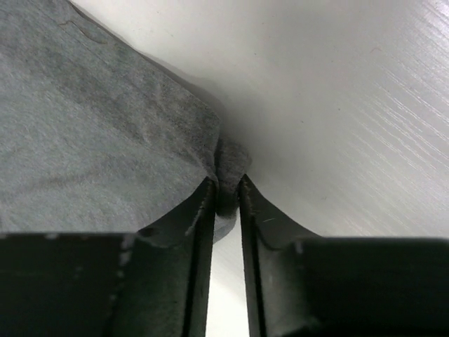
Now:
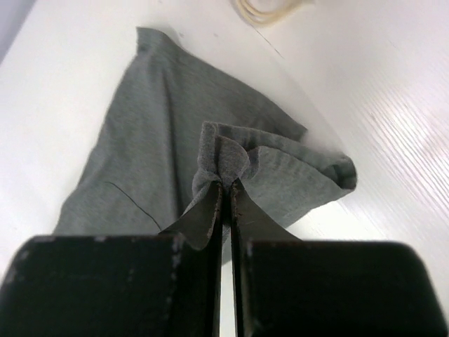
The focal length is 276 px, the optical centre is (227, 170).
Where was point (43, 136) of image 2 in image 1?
out of view
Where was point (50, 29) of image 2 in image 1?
out of view
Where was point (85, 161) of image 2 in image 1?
out of view
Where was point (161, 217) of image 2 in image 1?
[14, 204]
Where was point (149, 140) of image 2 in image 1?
out of view
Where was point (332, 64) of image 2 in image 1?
out of view
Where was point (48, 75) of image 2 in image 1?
out of view
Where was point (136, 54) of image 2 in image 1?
out of view
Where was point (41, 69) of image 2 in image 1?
out of view
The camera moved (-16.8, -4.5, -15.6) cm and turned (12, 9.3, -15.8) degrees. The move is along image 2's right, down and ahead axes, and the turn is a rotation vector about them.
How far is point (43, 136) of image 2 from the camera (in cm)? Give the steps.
In image 1: out of view, so can't triangulate
Depth by eye ≈ 45.7 cm
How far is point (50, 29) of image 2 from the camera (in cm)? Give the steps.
In image 1: out of view, so can't triangulate
Depth by eye ≈ 42.4 cm
